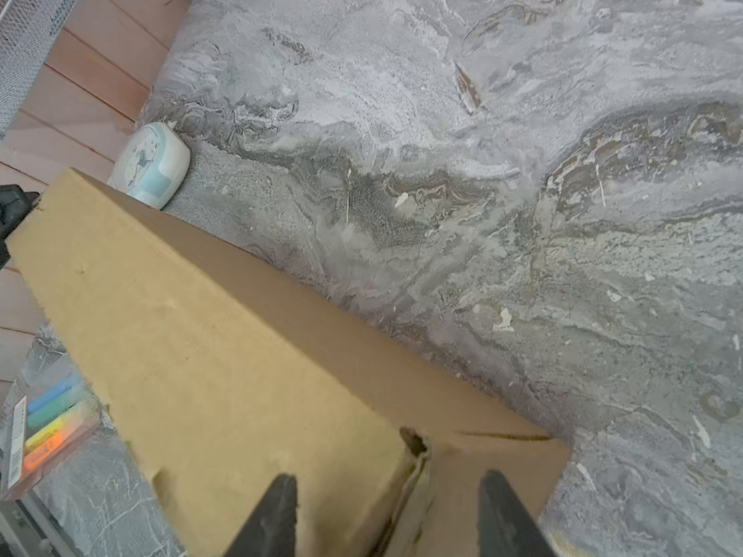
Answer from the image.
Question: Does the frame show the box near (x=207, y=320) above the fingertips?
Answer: yes

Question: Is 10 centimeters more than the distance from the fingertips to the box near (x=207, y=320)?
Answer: yes

